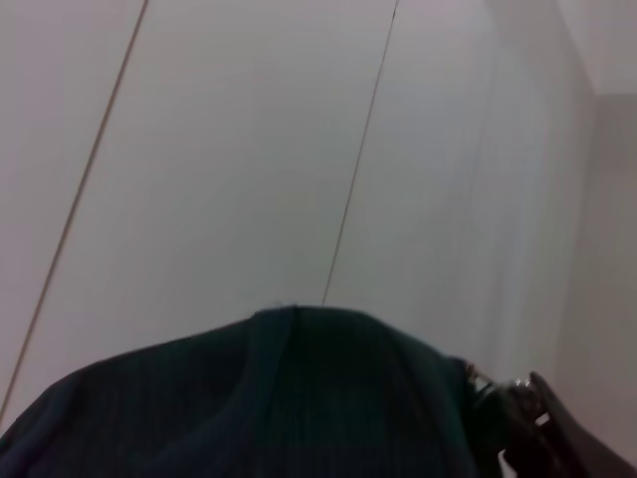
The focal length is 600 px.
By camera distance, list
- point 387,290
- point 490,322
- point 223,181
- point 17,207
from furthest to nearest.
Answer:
point 490,322 → point 387,290 → point 223,181 → point 17,207

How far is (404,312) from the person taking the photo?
98.7cm

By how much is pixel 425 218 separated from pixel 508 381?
1.910 ft

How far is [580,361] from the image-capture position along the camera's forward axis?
5.535 ft

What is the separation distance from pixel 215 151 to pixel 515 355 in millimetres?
1039

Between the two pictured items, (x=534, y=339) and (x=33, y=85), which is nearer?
(x=33, y=85)

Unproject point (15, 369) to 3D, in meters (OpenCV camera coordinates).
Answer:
(-0.232, 0.100, 0.479)

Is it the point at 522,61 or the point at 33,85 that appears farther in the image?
the point at 522,61

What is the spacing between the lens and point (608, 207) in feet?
5.817

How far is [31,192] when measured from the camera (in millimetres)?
478

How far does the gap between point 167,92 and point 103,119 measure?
0.080m

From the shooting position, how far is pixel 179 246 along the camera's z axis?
1.983 ft

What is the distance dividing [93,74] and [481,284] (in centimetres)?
91.8

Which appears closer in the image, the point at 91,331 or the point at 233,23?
the point at 91,331

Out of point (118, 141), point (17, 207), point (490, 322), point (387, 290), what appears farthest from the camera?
point (490, 322)

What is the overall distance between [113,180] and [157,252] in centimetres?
8.2

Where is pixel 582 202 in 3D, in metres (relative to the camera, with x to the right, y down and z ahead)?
(0.802, -0.116, 1.812)

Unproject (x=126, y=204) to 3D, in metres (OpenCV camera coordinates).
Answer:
(-0.168, -0.034, 0.552)

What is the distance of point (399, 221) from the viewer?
3.136 feet

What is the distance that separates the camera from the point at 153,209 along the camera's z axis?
1.892 feet

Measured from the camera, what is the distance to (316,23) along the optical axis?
2.508 feet

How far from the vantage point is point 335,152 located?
0.809 meters

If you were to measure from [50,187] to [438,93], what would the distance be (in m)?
0.723
